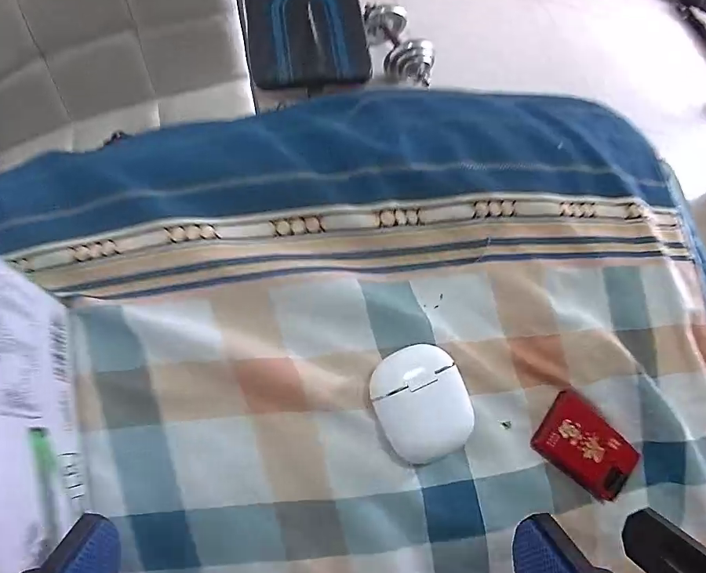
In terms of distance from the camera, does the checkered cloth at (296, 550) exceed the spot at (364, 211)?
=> no
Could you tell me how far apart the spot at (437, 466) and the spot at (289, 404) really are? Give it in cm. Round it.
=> 8 cm
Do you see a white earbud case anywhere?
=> yes
